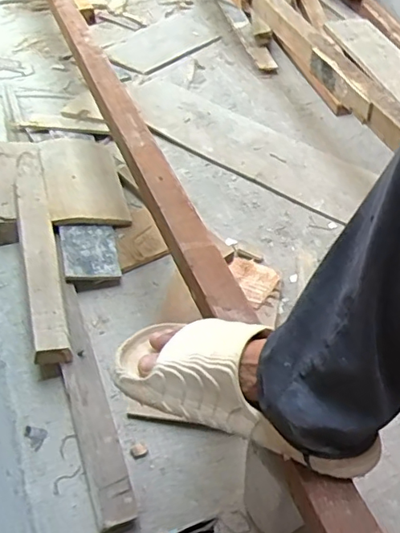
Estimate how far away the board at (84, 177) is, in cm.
122.0
